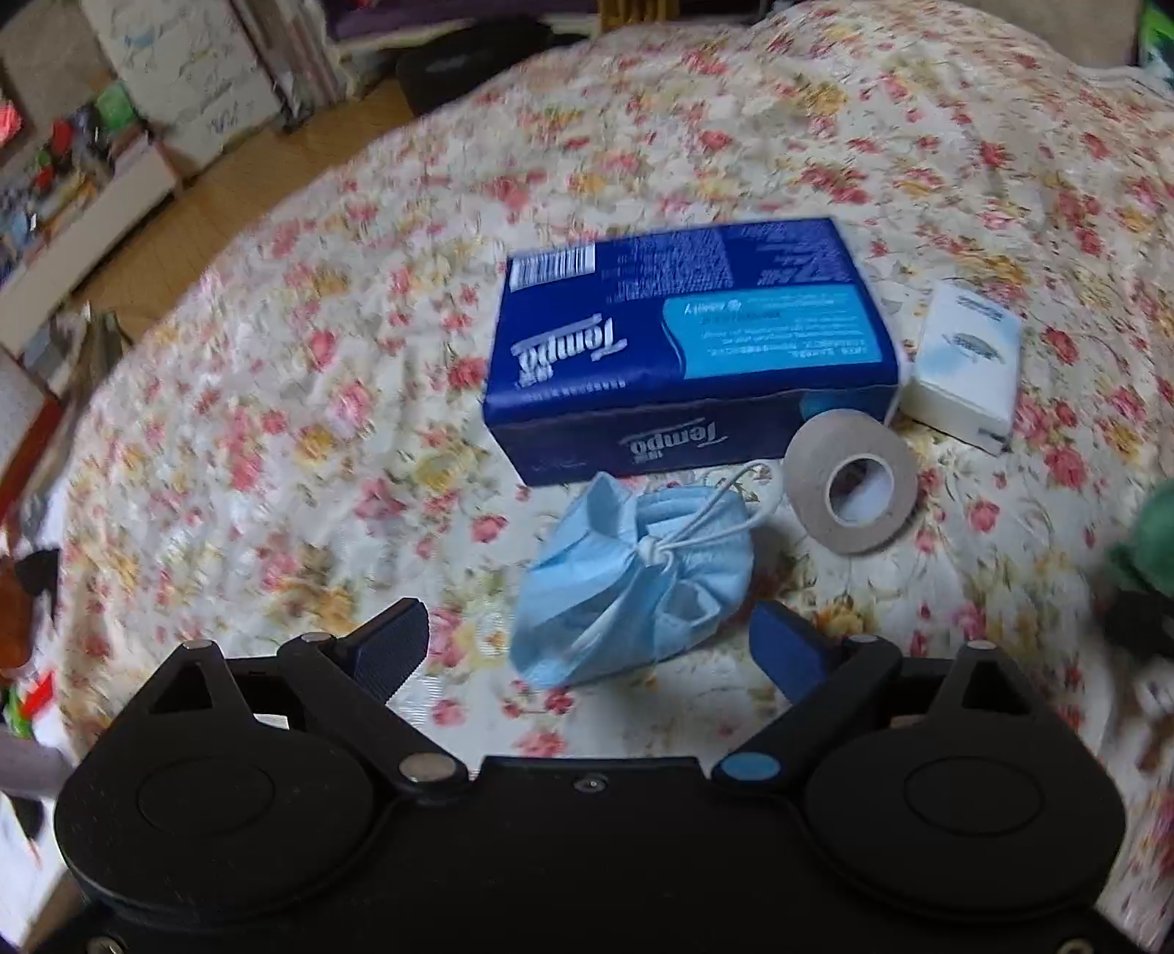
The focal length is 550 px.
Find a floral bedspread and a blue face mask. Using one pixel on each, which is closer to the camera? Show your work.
Floral bedspread: at (291, 461), depth ≈ 26.0 cm
Blue face mask: at (637, 577), depth ≈ 15.1 cm
Comparison: 15.1 < 26.0
Closer to the camera: blue face mask
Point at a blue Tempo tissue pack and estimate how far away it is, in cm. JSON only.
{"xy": [690, 346], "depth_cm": 18.2}
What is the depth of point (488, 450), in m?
0.254
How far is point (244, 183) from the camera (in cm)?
143.9
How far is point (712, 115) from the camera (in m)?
0.335
